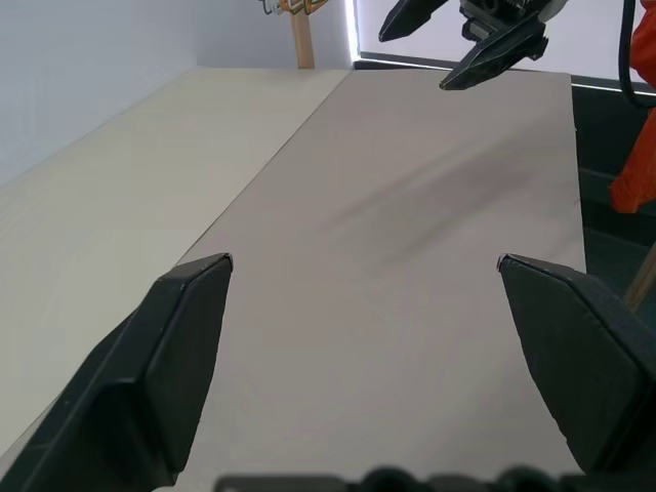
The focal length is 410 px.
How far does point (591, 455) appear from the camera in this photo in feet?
0.227

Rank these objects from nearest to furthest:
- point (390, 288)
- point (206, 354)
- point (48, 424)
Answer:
point (48, 424), point (206, 354), point (390, 288)

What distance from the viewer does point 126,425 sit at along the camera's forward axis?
0.061 m

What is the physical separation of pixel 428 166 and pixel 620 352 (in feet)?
1.514

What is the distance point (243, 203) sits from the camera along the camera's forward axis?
50.3 centimetres

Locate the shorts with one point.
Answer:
(636, 155)

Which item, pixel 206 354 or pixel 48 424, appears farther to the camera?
pixel 206 354

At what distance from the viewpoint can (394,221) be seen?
433mm

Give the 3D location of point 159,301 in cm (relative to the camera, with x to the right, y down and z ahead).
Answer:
(-3.0, 1.0, 7.1)

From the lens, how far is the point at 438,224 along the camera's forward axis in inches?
16.53

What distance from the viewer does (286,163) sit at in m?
0.556

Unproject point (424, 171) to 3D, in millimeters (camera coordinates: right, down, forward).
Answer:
(116, -92, 494)

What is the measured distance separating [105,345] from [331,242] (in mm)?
361

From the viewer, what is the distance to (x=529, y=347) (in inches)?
3.60

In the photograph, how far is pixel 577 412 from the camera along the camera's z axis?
73 millimetres

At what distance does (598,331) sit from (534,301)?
0.87 inches

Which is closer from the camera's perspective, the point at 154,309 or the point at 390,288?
the point at 154,309
